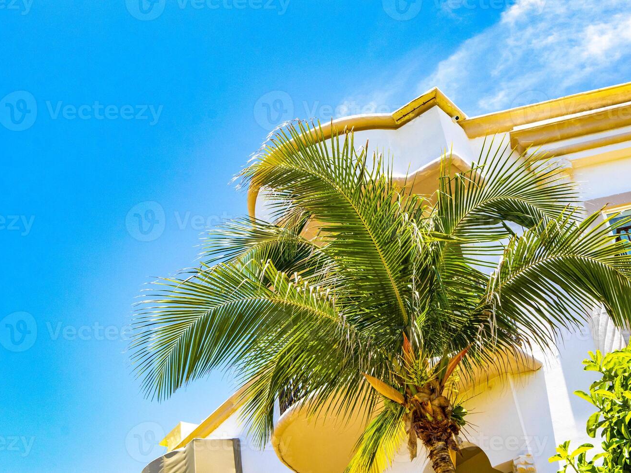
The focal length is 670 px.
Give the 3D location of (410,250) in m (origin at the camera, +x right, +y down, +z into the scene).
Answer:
(0.95, 0.14, 6.72)

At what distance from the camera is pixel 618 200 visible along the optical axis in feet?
31.6

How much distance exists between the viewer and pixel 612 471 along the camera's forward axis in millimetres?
4569

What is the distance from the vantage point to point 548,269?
21.9ft

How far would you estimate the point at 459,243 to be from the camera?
720cm

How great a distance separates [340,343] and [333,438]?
417cm

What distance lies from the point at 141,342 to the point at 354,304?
85.9 inches

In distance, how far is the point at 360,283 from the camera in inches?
263

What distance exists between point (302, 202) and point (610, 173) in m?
5.48

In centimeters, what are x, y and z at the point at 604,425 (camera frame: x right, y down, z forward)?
(224, 146, 521)

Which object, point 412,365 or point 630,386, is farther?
point 412,365

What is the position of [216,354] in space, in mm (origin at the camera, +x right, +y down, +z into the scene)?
(-999, 1186, 6742)

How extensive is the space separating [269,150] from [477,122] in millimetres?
4927

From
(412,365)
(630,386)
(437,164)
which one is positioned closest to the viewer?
(630,386)

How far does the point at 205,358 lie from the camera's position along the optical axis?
6.72 meters

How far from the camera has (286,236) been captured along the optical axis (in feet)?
25.7

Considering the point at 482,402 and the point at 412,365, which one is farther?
the point at 482,402

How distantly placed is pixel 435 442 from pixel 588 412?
2.80 m

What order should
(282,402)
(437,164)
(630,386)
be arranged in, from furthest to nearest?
1. (437,164)
2. (282,402)
3. (630,386)

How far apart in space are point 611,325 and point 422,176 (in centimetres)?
335

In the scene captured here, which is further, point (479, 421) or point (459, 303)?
point (479, 421)

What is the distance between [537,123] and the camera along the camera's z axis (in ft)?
34.6

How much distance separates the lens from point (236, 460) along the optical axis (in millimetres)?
13980
